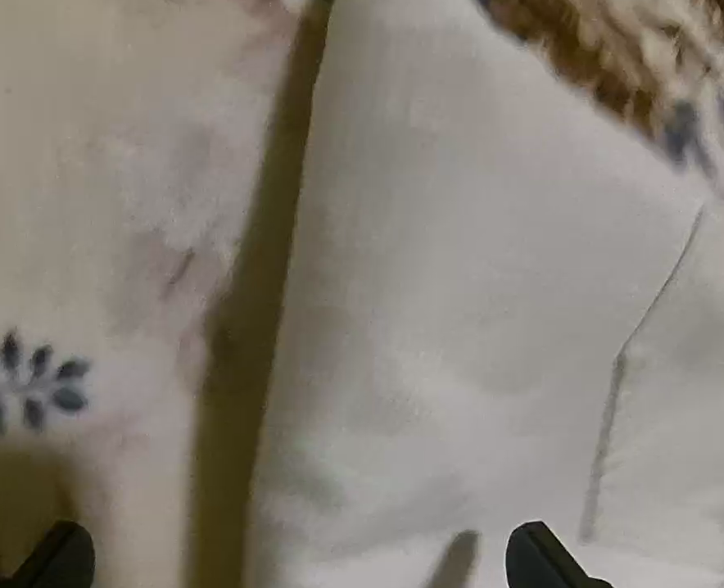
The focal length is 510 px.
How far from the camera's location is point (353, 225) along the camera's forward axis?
0.110 m

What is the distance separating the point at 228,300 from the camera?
120mm

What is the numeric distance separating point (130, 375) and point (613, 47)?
0.854 feet

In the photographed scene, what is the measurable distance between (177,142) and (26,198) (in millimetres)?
38

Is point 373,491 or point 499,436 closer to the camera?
point 373,491

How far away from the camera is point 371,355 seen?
106 millimetres

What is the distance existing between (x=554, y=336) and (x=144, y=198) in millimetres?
112

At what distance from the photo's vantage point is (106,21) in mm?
108

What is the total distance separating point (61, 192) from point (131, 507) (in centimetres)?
7.8

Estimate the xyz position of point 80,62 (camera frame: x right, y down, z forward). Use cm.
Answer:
(-6.8, -6.2, 10.4)

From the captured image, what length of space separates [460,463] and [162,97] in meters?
0.115

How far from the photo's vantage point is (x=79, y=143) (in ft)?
0.330

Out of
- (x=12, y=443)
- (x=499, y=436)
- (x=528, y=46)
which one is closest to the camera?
(x=12, y=443)

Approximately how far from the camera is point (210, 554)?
0.110m

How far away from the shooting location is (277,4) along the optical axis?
132 mm

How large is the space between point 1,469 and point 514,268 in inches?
5.48

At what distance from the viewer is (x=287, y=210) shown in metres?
0.127

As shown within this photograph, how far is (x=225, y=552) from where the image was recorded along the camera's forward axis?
0.367 feet

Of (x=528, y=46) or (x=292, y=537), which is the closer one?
(x=292, y=537)

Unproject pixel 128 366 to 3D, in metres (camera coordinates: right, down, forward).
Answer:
(-0.055, 0.016, 0.109)

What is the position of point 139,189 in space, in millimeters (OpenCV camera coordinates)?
(-50, -26, 107)

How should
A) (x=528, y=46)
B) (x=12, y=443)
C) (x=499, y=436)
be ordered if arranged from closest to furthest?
(x=12, y=443)
(x=499, y=436)
(x=528, y=46)
